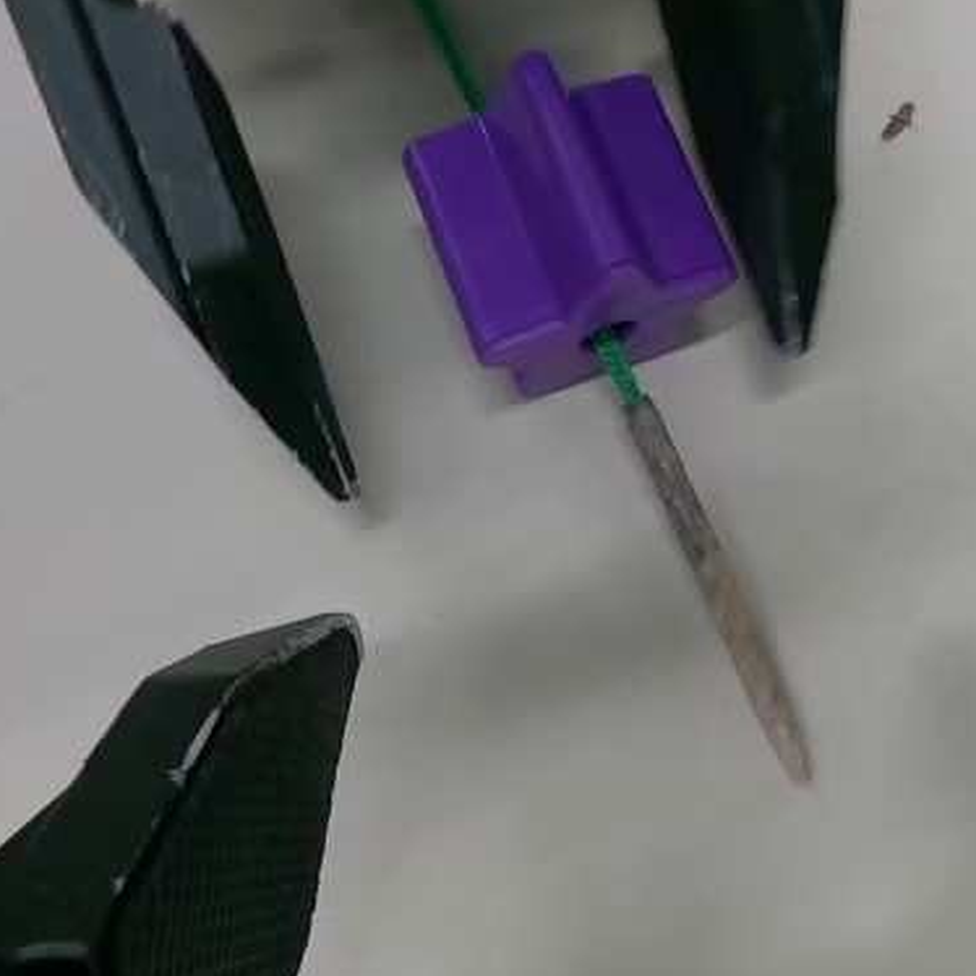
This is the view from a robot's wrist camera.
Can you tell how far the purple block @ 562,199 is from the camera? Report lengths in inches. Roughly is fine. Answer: Relative to the camera, the purple block @ 562,199 sits at a depth of 5in.
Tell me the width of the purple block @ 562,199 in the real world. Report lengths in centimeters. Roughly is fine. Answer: Width-wise, the purple block @ 562,199 comes in at 3cm.
